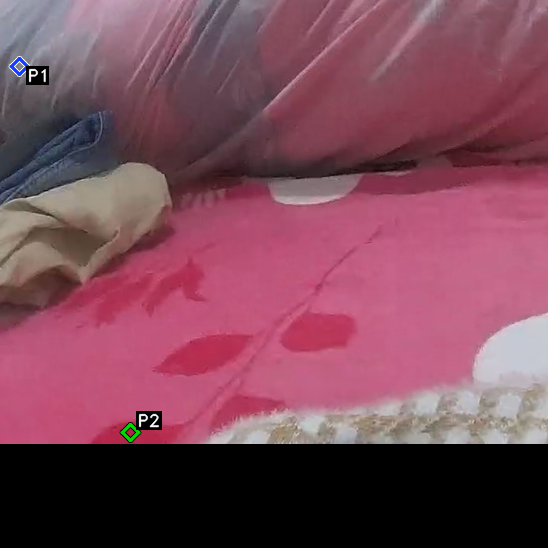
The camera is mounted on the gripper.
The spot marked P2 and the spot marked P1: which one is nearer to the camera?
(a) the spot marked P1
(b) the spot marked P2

b

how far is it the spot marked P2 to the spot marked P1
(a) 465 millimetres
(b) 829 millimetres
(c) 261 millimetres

a

